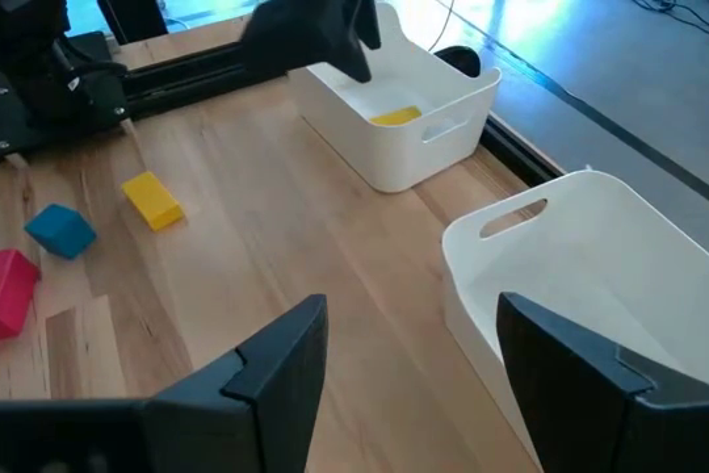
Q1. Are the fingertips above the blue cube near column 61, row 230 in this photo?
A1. No.

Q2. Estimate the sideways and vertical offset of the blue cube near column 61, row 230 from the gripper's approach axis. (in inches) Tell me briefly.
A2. Move the gripper 10.4 in left and 2.3 in down.

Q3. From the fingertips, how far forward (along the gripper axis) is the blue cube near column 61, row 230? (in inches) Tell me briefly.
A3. 8.7 in.

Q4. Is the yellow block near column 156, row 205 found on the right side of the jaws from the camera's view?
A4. No

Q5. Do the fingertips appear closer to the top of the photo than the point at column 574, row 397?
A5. Yes.

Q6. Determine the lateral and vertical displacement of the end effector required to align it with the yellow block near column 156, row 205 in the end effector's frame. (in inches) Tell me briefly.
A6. It's 8.1 in left and 1.9 in down.

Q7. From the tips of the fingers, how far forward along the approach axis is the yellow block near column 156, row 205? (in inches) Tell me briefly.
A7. About 10.3 in, forward only.

